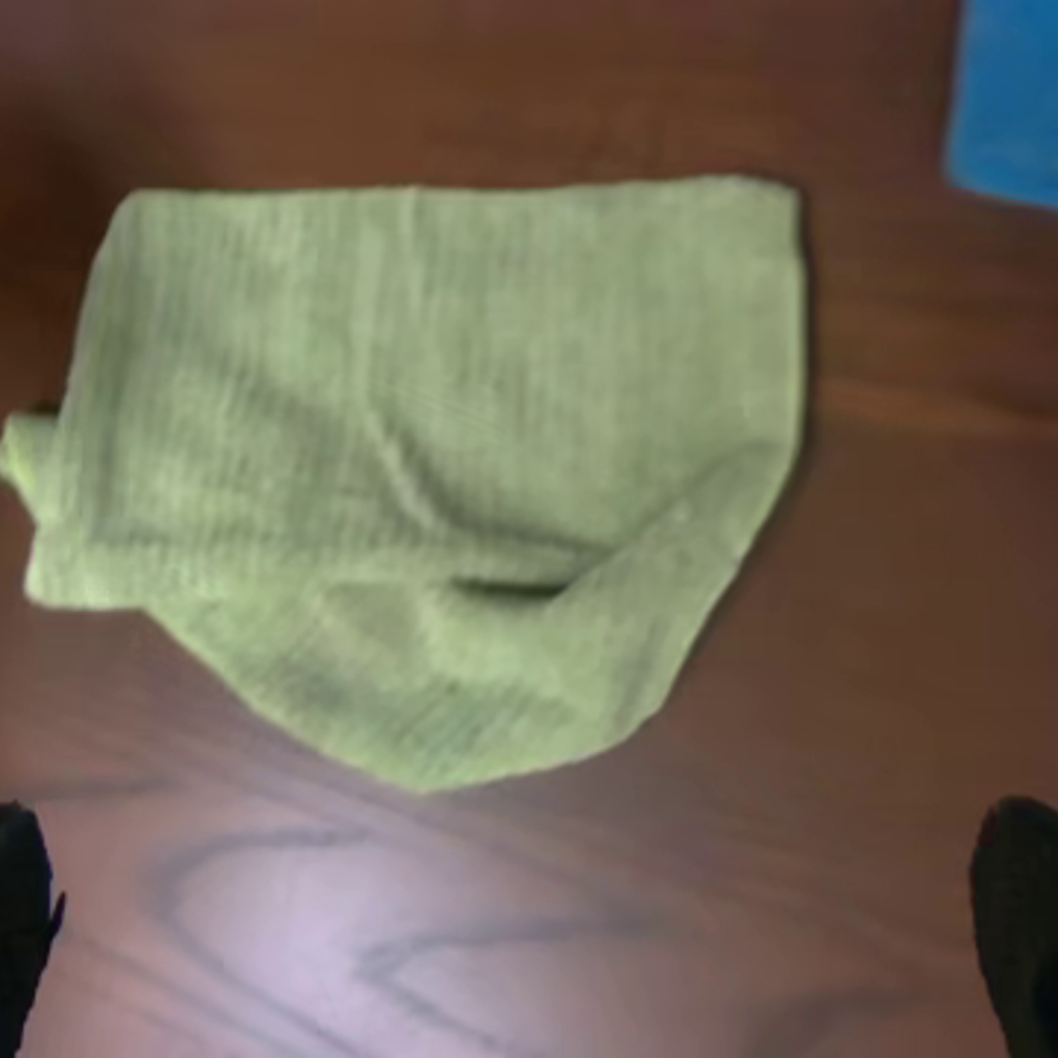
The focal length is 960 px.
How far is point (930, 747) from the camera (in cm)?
31.7
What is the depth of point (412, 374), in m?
0.373
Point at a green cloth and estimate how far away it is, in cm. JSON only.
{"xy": [409, 459], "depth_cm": 36.9}
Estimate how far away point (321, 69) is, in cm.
39.7
